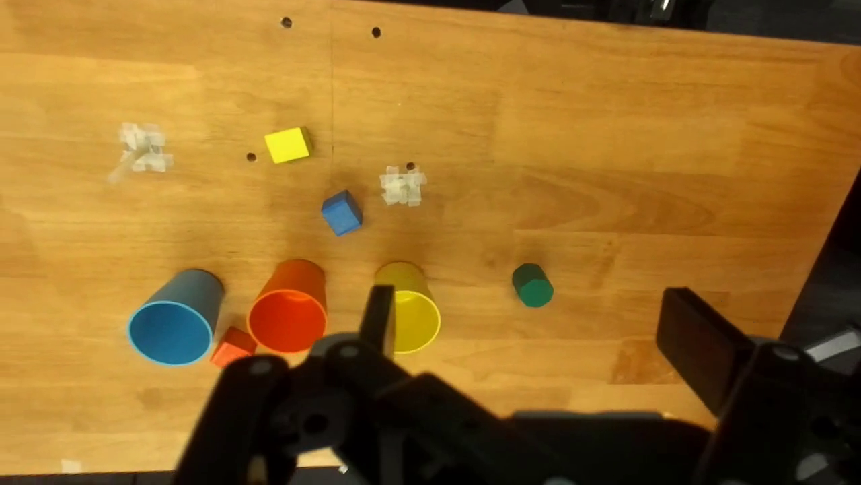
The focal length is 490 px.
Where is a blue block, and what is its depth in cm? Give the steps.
Location: (342, 215)
Edge pixels: (331, 196), (354, 231)
Size in the image = sqrt((354 - 331)^2 + (231 - 196)^2) = 42 px
Actual size: about 4.2 cm
Depth = focal length * actual size / size in the image = 490 * 4.2 / 42 = 49.0 cm
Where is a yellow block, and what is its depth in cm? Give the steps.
Location: (288, 144)
Edge pixels: (267, 150), (310, 140)
Size in the image = sqrt((310 - 267)^2 + (150 - 140)^2) = 44 px
Actual size: about 4.1 cm
Depth = focal length * actual size / size in the image = 490 * 4.1 / 44 = 45.7 cm
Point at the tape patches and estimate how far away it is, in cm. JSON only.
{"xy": [142, 147], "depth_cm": 47.8}
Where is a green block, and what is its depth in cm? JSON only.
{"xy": [535, 291], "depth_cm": 54.7}
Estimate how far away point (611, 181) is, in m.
0.542
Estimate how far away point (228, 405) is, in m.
0.095
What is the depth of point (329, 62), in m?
0.462
